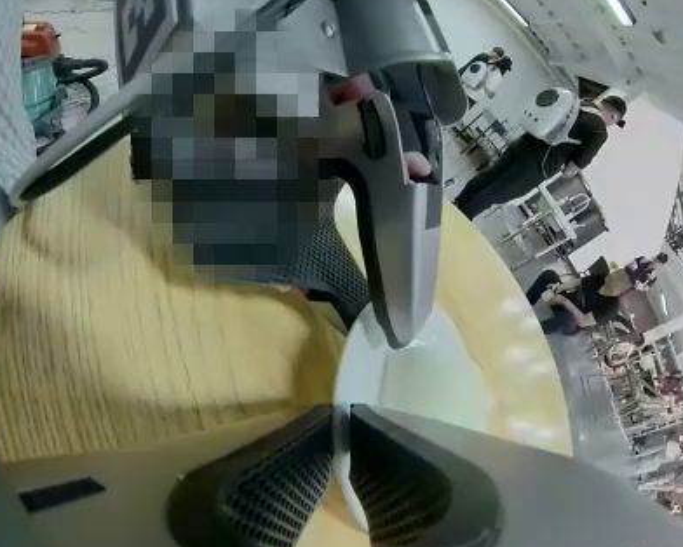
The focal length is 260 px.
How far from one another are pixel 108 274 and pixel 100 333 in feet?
0.094

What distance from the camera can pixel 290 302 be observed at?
0.476 feet

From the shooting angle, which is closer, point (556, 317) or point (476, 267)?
point (476, 267)

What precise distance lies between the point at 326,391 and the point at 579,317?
2404 millimetres

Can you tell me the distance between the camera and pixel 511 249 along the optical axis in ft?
9.011

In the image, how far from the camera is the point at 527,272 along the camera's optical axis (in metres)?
2.499

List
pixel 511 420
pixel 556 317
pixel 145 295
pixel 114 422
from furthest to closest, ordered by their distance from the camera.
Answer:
pixel 556 317 → pixel 511 420 → pixel 145 295 → pixel 114 422

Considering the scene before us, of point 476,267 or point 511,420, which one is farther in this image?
point 476,267

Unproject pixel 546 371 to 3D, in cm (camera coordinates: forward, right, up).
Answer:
(29.0, 27.6, -13.1)

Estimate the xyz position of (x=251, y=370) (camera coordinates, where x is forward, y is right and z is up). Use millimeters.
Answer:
(118, -43, -46)

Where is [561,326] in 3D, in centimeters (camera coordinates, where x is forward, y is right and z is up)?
(170.1, 173.6, -40.9)

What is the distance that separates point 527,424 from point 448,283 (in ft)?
0.574

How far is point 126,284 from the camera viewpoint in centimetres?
10.4

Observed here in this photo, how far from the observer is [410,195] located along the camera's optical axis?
11.2 centimetres

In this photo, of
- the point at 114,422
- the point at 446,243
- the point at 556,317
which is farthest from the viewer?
the point at 556,317

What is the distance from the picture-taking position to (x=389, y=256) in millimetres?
121

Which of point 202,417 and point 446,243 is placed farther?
point 446,243

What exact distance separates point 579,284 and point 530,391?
95.09 inches

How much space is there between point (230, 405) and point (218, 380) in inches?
0.48

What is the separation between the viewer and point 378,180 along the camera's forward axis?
0.112 meters

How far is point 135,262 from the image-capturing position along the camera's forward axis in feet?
0.361

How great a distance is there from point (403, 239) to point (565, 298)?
2.432m

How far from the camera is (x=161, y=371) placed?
0.319 feet
